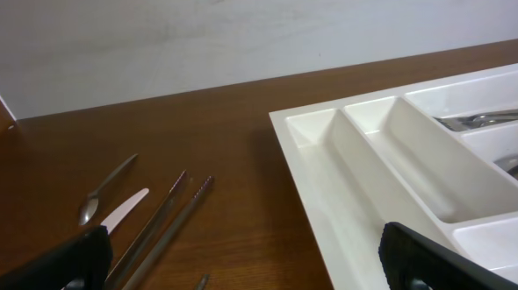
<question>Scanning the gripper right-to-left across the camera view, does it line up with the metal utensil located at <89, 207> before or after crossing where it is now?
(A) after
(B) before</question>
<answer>(A)</answer>
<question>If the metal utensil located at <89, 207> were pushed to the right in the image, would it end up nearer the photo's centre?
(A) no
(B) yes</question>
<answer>(B)</answer>
